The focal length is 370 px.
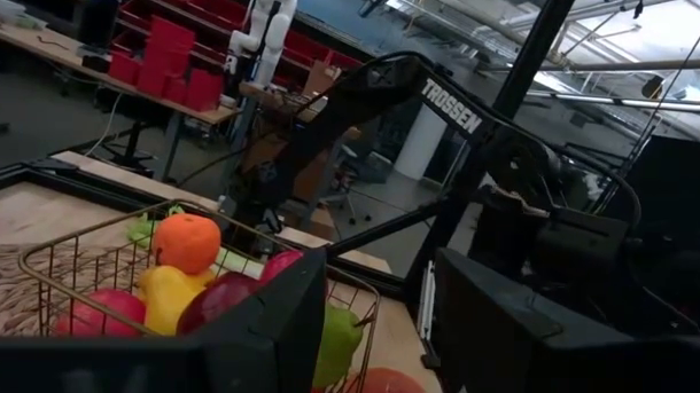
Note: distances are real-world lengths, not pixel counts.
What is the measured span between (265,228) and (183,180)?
246.8cm

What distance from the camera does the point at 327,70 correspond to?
2747 millimetres

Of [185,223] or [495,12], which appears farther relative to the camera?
[495,12]

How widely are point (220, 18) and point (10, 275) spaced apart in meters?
3.674

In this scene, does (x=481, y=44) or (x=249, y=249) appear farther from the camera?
(x=481, y=44)

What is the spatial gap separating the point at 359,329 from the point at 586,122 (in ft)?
18.366

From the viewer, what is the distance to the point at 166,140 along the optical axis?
7.873 feet

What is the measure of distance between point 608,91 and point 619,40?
0.903 metres

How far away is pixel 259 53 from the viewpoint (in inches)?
87.93

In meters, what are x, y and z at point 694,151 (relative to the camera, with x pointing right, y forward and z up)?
(1.992, 2.120, 0.258)

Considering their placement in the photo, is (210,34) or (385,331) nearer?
(385,331)

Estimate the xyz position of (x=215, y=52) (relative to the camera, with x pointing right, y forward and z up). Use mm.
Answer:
(-1289, 3563, 1382)

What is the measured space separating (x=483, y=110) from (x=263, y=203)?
41.2cm

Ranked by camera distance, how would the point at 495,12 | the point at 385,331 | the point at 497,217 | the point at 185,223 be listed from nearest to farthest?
the point at 497,217 → the point at 185,223 → the point at 385,331 → the point at 495,12

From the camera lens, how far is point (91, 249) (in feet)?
1.676

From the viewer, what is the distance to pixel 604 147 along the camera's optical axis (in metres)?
4.737

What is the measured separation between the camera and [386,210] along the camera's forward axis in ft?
14.320

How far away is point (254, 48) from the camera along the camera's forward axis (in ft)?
7.278

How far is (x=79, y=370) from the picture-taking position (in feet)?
0.115

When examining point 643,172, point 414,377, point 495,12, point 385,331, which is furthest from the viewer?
point 495,12

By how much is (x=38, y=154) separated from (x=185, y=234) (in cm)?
273.1

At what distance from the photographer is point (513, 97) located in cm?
67.2

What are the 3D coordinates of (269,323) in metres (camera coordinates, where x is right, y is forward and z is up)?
(-0.014, 0.062, -0.021)
